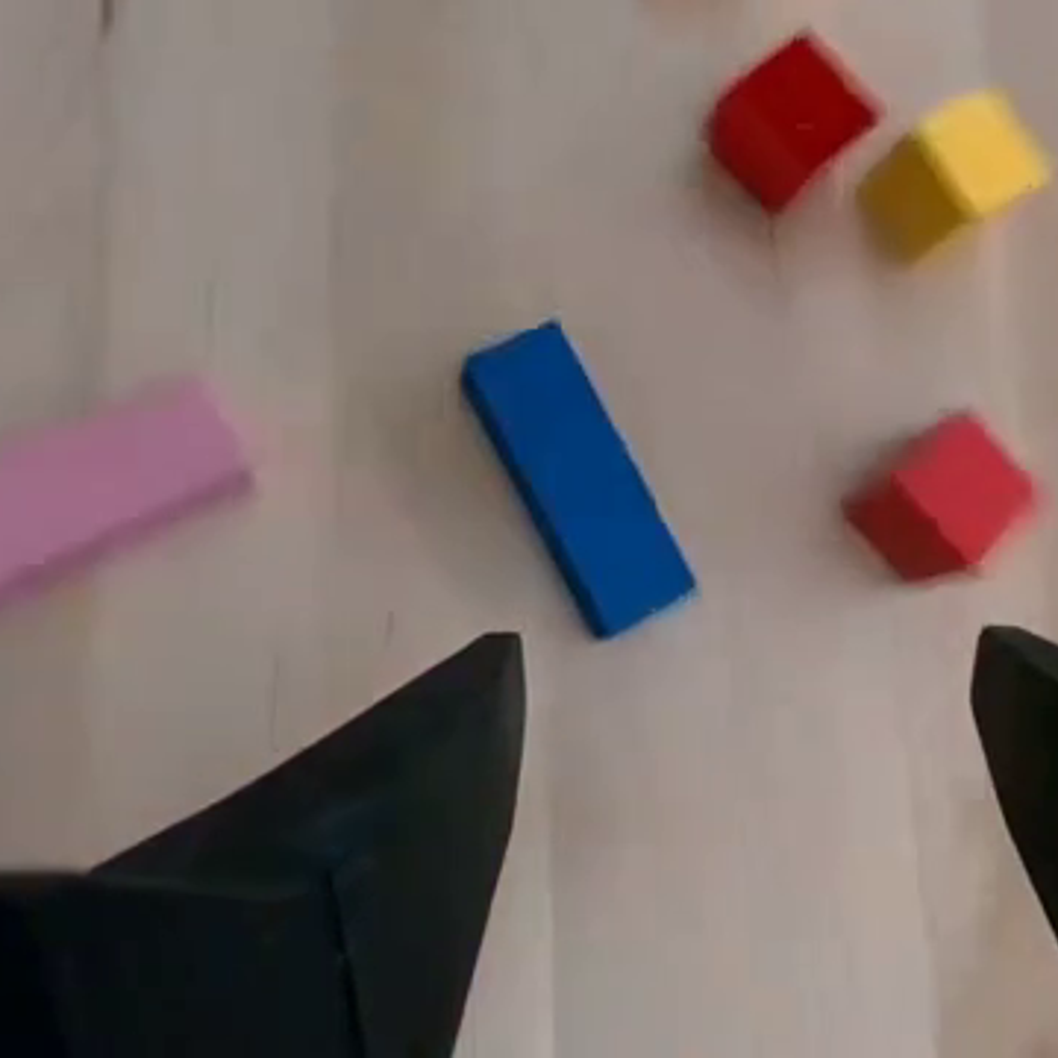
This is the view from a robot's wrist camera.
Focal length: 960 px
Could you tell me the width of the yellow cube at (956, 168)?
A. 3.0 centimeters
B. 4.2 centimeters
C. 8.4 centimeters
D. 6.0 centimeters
A
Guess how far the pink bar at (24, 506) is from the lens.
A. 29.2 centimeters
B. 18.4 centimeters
B
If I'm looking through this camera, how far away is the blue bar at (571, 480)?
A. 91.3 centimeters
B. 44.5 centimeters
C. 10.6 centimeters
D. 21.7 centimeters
D
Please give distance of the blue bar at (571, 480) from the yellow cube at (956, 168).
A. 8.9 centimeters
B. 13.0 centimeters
B
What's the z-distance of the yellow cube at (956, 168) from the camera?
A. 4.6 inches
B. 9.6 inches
B
